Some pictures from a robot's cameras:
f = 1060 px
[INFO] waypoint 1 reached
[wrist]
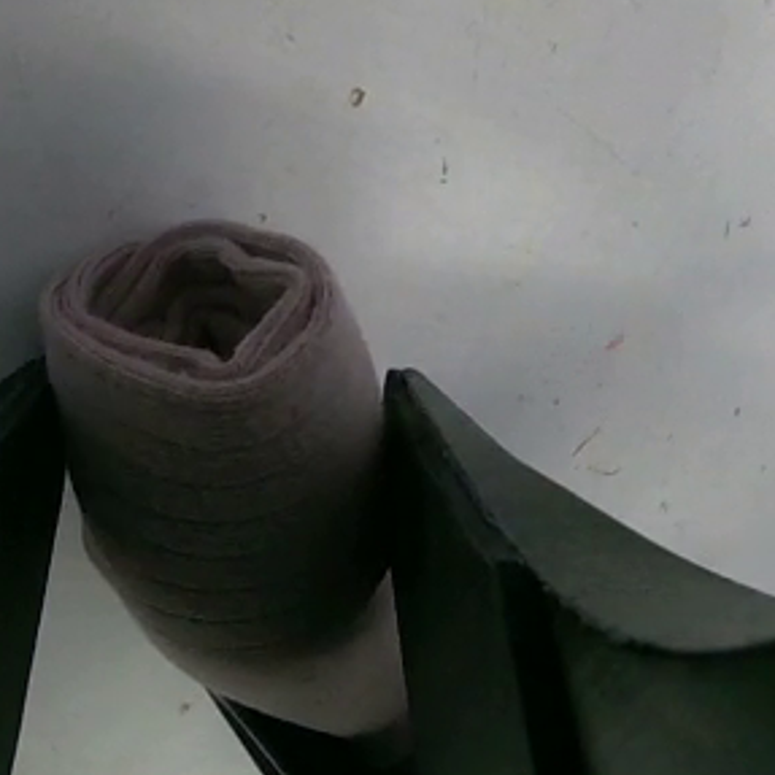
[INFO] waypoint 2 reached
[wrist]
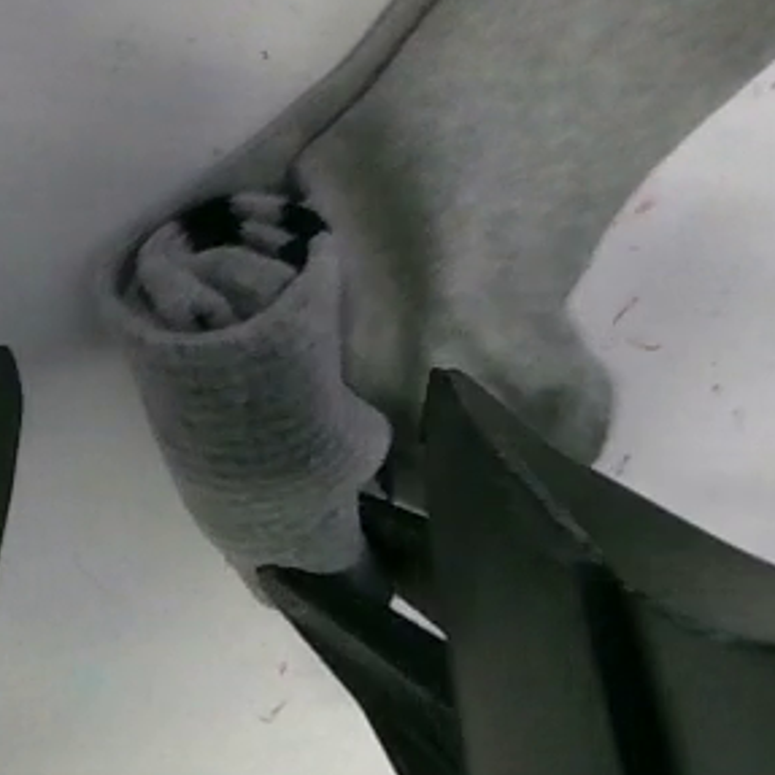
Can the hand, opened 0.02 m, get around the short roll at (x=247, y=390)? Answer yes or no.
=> no
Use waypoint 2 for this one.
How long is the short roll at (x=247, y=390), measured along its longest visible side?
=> 0.066 m
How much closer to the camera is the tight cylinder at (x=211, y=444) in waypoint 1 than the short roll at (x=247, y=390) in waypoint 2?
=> 0.035 m
